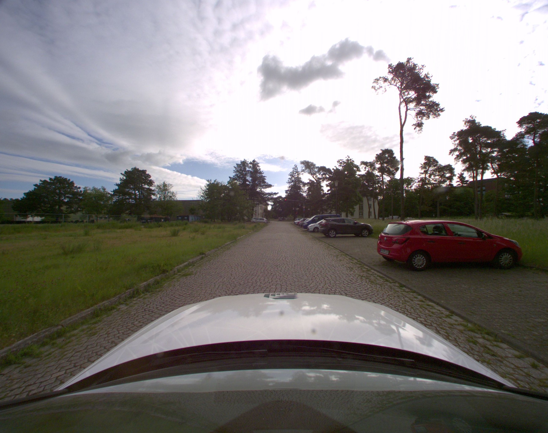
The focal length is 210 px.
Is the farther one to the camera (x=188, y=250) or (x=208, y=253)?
(x=208, y=253)

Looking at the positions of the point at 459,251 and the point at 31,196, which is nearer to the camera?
the point at 459,251

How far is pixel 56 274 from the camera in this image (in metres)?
5.14

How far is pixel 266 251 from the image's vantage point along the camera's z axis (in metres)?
9.41

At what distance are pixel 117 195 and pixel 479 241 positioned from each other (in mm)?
80130

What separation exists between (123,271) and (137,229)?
67.7 feet

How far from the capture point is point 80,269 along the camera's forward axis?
5.88 m

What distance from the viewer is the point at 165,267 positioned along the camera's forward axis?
595 centimetres

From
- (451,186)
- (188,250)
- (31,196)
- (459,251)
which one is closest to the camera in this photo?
(459,251)

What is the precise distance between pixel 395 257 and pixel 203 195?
145 ft

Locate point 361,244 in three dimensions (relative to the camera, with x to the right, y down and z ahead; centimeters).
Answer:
(489, 167, 1194)

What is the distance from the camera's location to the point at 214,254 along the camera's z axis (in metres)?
9.15

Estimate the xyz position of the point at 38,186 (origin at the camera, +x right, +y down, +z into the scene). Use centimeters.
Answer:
(-8211, -967, 7028)

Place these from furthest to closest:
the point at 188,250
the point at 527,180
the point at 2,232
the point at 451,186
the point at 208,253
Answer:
the point at 451,186, the point at 527,180, the point at 2,232, the point at 208,253, the point at 188,250

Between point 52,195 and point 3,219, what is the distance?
29.4 meters

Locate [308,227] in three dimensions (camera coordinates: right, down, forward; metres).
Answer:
(3.49, 1.37, 23.15)

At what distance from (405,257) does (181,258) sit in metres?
7.28

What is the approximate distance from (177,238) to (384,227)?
1355cm

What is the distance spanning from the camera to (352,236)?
54.4 feet

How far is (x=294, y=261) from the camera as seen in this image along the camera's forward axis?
7092 millimetres

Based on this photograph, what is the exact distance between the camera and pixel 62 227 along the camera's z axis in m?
24.5

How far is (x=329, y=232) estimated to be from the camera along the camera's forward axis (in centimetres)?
1625

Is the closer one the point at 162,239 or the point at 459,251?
the point at 459,251
